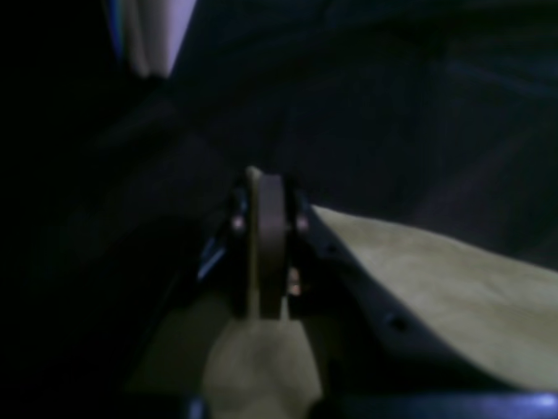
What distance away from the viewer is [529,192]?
23.9 centimetres

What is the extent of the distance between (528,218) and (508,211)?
16 millimetres

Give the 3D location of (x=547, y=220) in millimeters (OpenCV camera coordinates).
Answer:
(185, 8, 238)

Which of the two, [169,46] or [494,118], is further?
[494,118]

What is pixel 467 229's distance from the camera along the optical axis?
0.22 meters

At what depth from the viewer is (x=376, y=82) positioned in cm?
22.8

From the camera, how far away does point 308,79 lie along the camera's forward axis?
217 millimetres

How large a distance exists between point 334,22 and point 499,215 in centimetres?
17.0

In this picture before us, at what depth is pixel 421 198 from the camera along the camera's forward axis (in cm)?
22.0

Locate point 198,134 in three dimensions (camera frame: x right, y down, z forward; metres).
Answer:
(-0.047, -0.044, 0.195)

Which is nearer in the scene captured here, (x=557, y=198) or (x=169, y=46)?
(x=169, y=46)

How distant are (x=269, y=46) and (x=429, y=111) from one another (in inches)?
4.56

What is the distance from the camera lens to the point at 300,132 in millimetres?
209

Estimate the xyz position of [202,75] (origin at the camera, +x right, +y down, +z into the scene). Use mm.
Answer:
(-47, -81, 202)

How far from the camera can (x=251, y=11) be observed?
217 mm

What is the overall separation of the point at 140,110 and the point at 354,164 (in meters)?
0.13

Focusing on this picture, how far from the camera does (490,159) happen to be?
0.781 ft

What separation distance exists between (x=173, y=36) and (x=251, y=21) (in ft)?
0.20

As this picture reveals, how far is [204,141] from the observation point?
195mm
